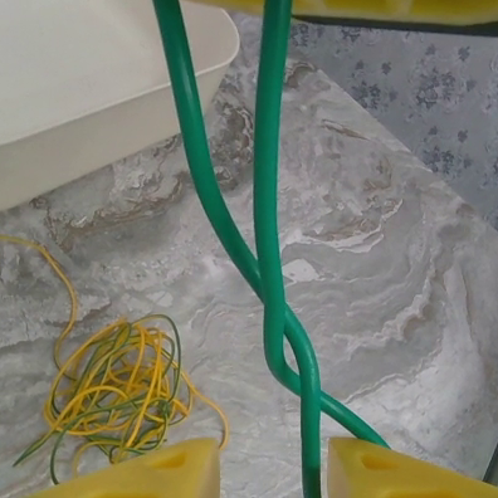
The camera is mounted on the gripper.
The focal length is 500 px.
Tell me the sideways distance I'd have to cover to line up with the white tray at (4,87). Left by 19.5 centimetres.
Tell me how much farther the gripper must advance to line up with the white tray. Roughly 30.8 centimetres.
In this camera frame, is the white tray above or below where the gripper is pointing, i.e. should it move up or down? Up.
